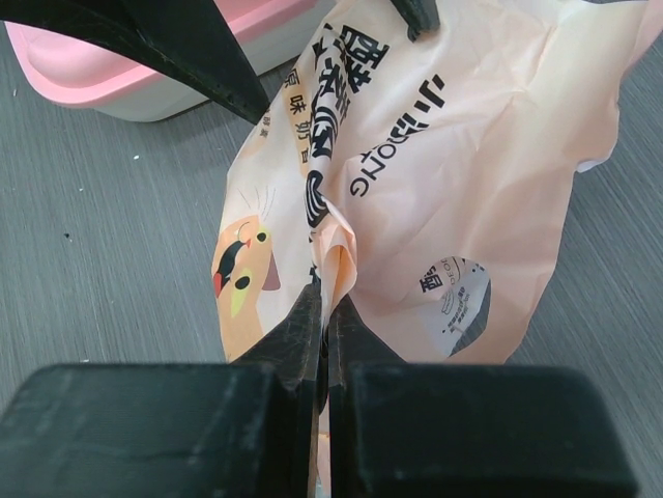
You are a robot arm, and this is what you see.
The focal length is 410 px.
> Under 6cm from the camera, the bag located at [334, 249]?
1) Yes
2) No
2
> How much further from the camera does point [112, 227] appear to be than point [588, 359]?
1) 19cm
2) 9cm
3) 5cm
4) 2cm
2
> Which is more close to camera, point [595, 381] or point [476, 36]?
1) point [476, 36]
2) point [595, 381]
1
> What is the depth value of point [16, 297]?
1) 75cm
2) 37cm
2
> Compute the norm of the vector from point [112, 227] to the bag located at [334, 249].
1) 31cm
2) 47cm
1
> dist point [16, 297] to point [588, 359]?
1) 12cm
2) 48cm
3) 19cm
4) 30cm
2
